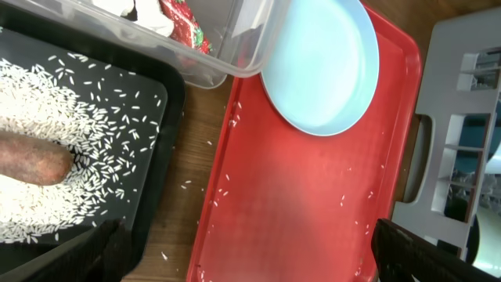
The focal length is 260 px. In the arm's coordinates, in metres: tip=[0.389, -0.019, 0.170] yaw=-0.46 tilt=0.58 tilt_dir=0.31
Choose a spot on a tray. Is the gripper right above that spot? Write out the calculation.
Tray: at (286, 229)
Spot straight below the gripper: (173, 163)
Offset right in the image ≈ 0.139 m
Offset up in the image ≈ -0.094 m
Image right, in the arm's axes = (cos(yaw), sin(yaw)) = (cos(-0.46), sin(-0.46)) = (0.896, -0.444)
Image up, in the arm's axes = (-sin(yaw), cos(yaw)) = (0.444, 0.896)
Move = offset right × image right + offset up × image up = 0.139 × (0.896, -0.444) + (-0.094) × (0.444, 0.896) = (0.083, -0.146) m
Goal = tip + move = (0.389, -0.019) + (0.083, -0.146) = (0.472, -0.165) m
Length of the move = √(0.083² + (-0.146)²) = 0.168 m
Lined up (within 0.02 m)? 0.168 ≥ 0.02, so no
